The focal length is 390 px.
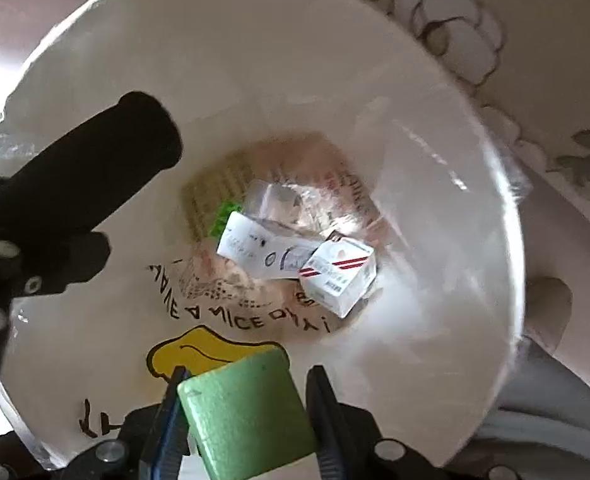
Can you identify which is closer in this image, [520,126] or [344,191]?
[520,126]

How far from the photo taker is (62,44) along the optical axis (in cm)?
13.8

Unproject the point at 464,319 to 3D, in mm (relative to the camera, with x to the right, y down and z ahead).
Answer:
(73, 32, 151)

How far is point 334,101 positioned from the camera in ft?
0.639

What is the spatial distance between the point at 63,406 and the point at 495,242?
0.716ft

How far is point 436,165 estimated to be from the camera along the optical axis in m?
0.148

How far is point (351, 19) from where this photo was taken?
0.415 feet

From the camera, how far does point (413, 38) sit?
0.117 meters

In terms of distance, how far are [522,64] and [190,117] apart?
0.230 metres

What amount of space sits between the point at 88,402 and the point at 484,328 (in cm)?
20.5

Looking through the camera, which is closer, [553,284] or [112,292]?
[112,292]

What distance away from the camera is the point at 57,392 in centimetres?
16.8

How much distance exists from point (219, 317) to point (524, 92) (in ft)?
0.942

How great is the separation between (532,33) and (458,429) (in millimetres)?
138

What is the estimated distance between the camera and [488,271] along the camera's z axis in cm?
13.3

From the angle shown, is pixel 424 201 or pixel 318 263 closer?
pixel 424 201

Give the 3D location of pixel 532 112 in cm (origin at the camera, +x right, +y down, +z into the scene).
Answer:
(8.7, -4.8, 11.6)

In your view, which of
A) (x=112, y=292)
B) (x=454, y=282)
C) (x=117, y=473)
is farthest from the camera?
(x=112, y=292)

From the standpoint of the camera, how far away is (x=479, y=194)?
12.9 cm

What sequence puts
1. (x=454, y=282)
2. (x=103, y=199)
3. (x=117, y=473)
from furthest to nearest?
1. (x=454, y=282)
2. (x=103, y=199)
3. (x=117, y=473)

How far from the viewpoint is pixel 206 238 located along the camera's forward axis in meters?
0.408

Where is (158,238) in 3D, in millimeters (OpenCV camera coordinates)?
(-117, -3, 319)

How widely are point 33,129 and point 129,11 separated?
2.97 inches
